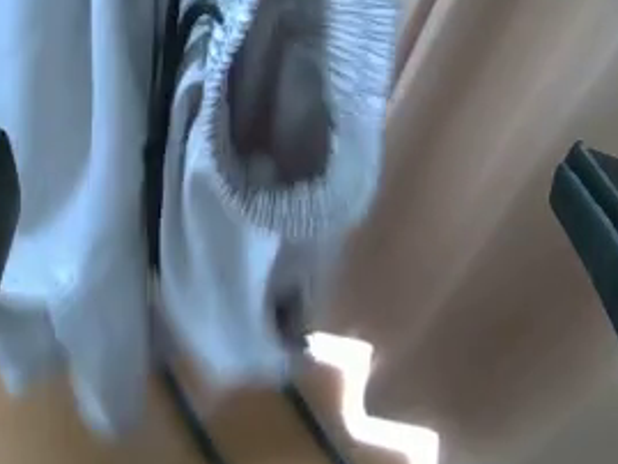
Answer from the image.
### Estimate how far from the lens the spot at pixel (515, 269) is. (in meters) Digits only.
0.831

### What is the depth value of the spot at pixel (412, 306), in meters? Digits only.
1.008

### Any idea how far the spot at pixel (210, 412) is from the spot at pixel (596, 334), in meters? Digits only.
0.527

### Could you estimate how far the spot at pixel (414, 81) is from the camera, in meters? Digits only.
0.811

